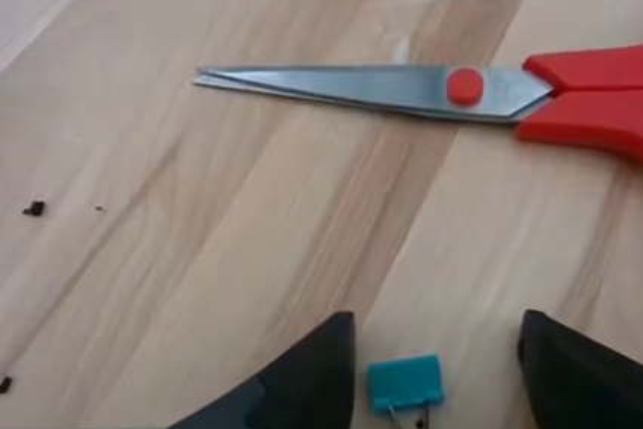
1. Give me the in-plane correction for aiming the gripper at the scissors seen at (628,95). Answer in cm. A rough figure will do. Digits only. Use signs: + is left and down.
[-5, -5]
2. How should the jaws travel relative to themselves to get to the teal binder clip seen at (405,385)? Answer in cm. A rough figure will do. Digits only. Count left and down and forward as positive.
[1, 1, -1]
